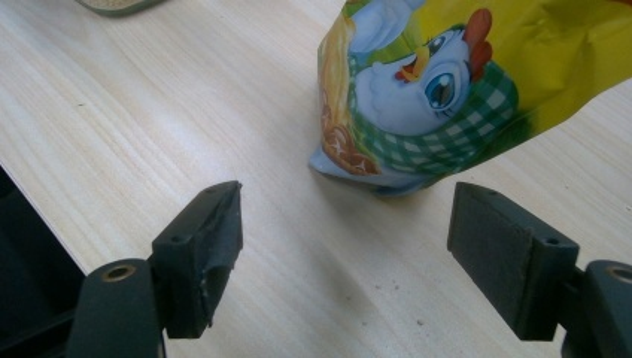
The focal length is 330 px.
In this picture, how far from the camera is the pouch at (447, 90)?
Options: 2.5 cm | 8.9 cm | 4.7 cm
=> 8.9 cm
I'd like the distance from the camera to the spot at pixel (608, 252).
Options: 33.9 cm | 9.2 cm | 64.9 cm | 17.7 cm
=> 17.7 cm
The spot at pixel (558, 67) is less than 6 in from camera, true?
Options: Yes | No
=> Yes
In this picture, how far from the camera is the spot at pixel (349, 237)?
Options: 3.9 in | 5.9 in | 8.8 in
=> 5.9 in
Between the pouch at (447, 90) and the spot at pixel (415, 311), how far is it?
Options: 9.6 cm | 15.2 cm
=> 9.6 cm
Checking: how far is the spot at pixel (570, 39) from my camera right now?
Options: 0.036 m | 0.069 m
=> 0.069 m
